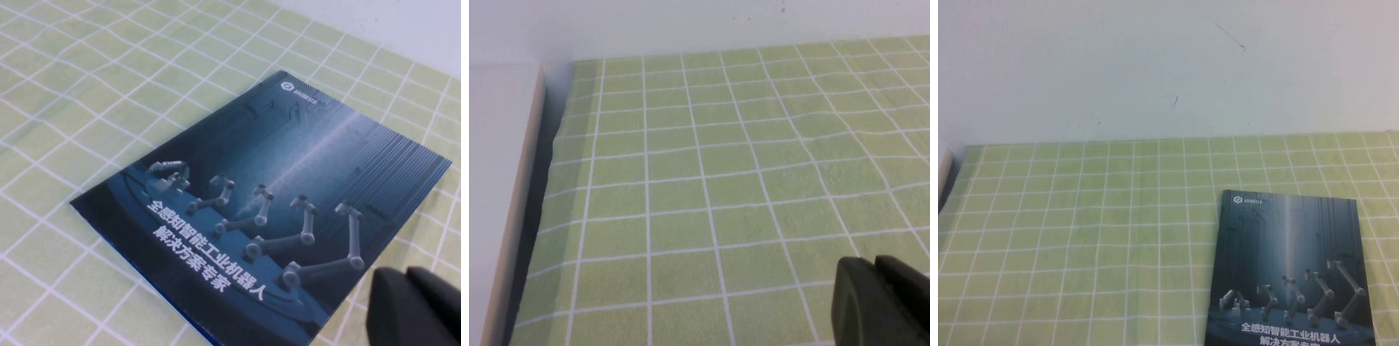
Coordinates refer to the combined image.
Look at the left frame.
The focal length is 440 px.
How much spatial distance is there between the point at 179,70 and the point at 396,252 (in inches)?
11.50

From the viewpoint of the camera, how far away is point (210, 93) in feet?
1.532

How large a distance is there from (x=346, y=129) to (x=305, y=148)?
55 mm

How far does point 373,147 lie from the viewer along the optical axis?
0.439 metres

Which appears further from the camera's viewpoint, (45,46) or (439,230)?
(45,46)

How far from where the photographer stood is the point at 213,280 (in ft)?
1.077

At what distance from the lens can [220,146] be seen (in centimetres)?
41.7

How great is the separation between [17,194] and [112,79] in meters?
0.163

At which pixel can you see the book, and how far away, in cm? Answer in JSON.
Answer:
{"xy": [274, 202], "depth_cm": 38.1}

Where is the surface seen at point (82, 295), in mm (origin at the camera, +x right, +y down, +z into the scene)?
(-106, 81, 316)

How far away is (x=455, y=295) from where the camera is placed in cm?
9.8

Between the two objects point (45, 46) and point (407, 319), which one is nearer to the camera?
point (407, 319)

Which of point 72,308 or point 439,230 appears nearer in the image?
point 72,308

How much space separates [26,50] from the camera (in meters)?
0.471

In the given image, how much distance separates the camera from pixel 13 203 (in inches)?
14.07

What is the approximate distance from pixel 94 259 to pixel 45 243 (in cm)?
4.1

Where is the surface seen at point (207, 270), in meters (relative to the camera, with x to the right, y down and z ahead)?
(-0.017, 0.067, 0.333)

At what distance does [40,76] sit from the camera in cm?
44.8
